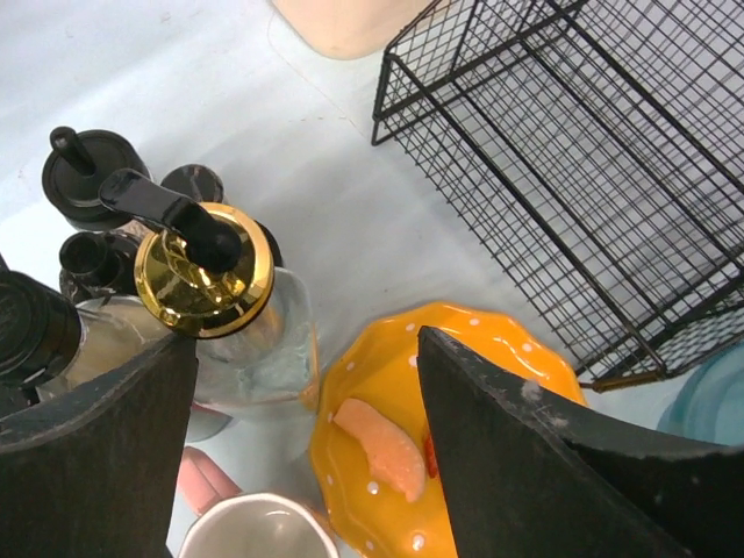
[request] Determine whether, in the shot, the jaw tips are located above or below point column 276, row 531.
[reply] Above
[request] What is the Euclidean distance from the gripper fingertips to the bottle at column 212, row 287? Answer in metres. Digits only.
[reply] 0.038
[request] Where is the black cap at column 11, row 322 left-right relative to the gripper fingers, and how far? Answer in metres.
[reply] left by 0.081
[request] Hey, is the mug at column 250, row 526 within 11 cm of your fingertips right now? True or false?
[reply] False
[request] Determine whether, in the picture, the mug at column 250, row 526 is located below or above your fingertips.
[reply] Below
